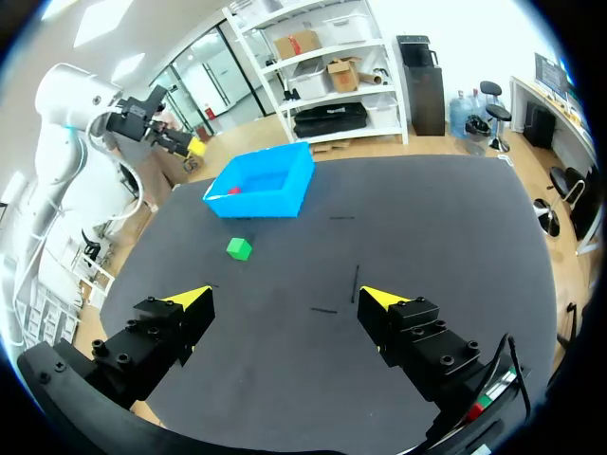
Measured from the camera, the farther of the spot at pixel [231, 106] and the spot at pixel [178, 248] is the spot at pixel [231, 106].
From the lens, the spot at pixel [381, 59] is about one hundred twenty-eight centimetres away.
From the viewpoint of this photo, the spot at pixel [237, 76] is two hundred ninety-six centimetres away.
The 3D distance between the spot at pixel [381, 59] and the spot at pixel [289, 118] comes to one hundred fifteen centimetres.
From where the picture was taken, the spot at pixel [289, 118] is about one hundred eighty-six centimetres away.
